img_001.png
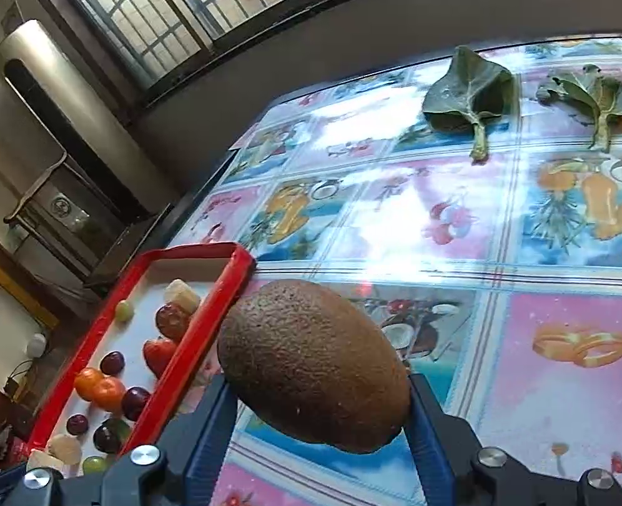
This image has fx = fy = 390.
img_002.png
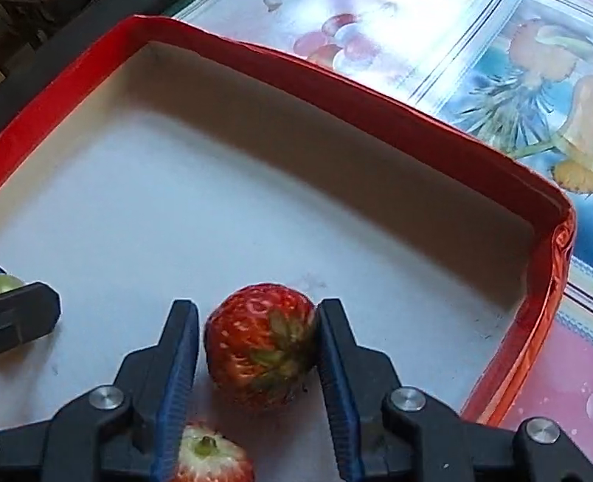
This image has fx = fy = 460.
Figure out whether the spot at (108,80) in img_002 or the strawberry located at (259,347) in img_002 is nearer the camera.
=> The strawberry located at (259,347) in img_002
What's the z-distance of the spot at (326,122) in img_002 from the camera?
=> 153 mm
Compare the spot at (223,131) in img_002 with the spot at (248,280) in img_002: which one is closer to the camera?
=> The spot at (248,280) in img_002
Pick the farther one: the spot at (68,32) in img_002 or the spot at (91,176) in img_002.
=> The spot at (68,32) in img_002
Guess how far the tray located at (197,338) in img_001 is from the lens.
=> 286 mm
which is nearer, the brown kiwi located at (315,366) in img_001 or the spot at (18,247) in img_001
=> The brown kiwi located at (315,366) in img_001
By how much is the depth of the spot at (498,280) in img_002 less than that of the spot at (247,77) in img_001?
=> 1326 mm
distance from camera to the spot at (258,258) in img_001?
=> 364 mm
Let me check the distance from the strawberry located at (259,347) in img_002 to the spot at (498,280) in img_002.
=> 72 mm
